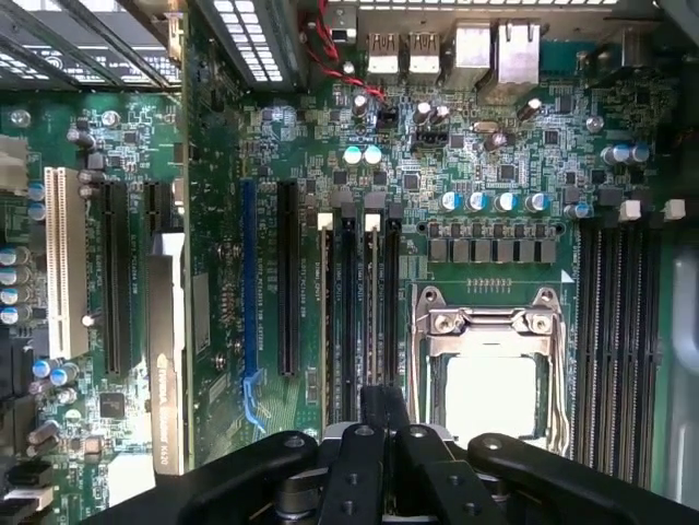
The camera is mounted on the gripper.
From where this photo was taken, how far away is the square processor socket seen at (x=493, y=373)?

roughly 202 mm

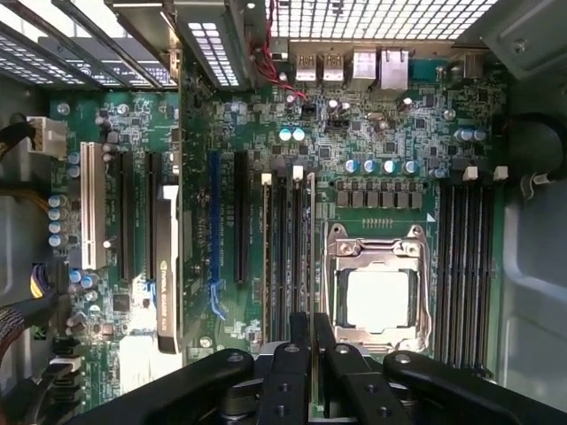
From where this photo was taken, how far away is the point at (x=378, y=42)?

roughly 204 mm

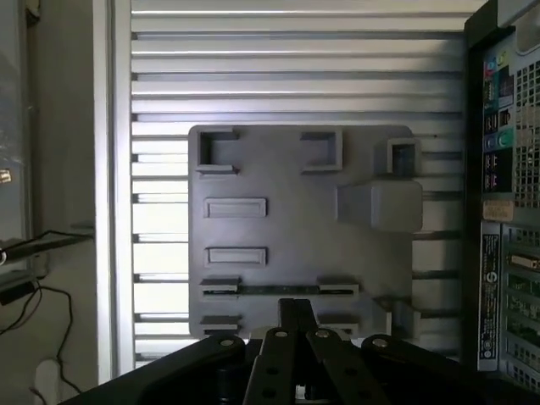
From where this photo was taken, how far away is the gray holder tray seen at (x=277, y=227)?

roughly 320 mm

